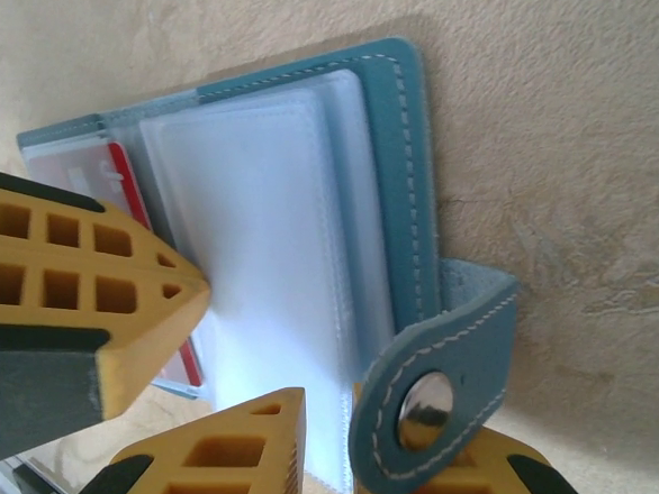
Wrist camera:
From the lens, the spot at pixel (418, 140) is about 8.1cm away.
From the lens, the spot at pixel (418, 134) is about 8.0cm away.
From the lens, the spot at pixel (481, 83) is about 7.4cm away.
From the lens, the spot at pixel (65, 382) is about 9.5cm away.
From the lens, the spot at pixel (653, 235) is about 6.7cm away.
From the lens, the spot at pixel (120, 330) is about 9.9cm away.
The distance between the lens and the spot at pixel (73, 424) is 10.8cm.
